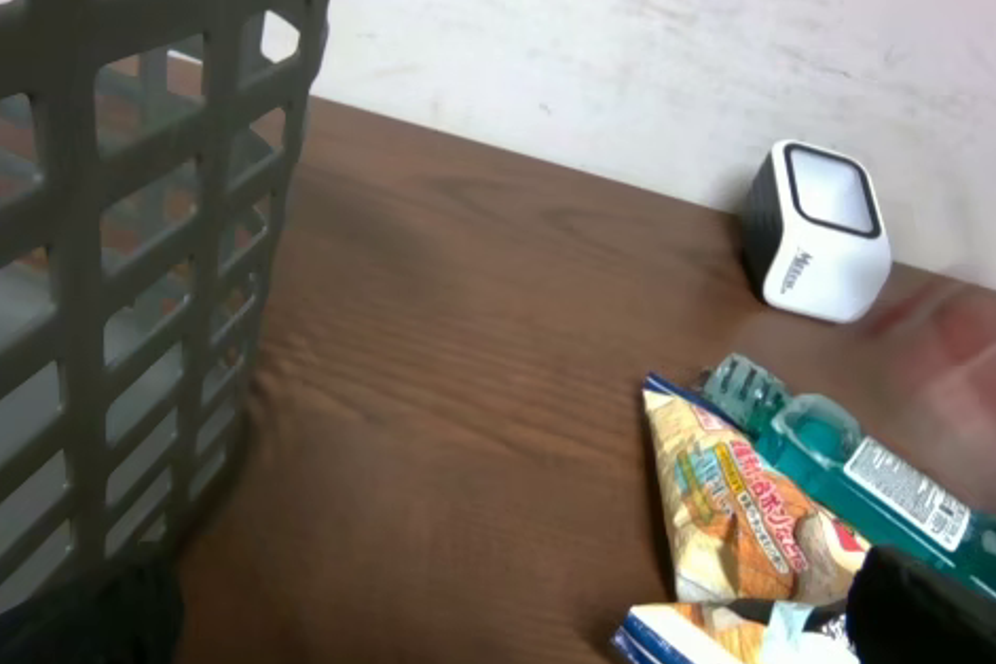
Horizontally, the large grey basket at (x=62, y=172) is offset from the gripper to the left.
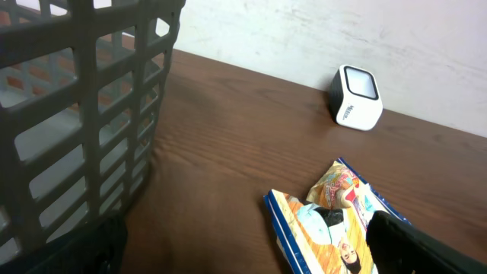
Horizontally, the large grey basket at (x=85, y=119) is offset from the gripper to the left.
